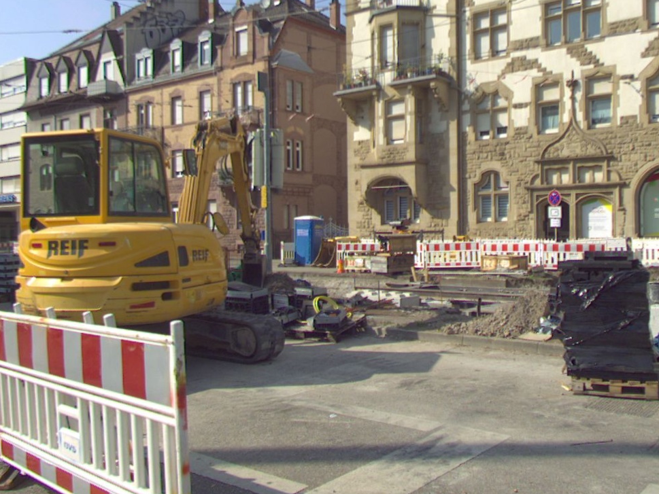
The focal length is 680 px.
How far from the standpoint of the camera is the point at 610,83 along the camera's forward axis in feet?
88.7

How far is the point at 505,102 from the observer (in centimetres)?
2993

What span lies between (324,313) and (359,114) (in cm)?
2674

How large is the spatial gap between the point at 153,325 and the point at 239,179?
485 centimetres

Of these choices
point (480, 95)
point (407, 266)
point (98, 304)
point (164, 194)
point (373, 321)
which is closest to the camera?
point (98, 304)

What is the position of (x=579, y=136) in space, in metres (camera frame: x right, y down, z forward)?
(10.44, -4.46, 27.62)

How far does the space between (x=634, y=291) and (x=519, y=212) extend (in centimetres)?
1376

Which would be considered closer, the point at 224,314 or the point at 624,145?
the point at 224,314

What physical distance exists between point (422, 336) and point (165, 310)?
3590 mm

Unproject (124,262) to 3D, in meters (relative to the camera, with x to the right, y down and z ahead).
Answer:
(-1.94, 0.14, 6.58)

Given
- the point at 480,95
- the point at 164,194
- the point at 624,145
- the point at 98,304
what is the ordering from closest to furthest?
the point at 98,304 < the point at 164,194 < the point at 624,145 < the point at 480,95

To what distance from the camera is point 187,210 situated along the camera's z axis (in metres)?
8.79

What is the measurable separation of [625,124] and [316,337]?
21570 millimetres

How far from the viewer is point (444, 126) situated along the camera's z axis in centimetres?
3159

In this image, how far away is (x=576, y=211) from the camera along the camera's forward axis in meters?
28.0

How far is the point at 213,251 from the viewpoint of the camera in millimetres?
7544

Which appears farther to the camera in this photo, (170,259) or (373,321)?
(373,321)

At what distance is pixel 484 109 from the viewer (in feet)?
101

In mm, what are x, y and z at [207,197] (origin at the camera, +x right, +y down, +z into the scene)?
(-1633, -646, 9180)

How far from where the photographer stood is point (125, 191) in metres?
6.61

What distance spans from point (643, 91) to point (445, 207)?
9.86 meters

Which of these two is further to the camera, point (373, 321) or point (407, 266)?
point (407, 266)

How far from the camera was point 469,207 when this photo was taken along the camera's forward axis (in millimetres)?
31150
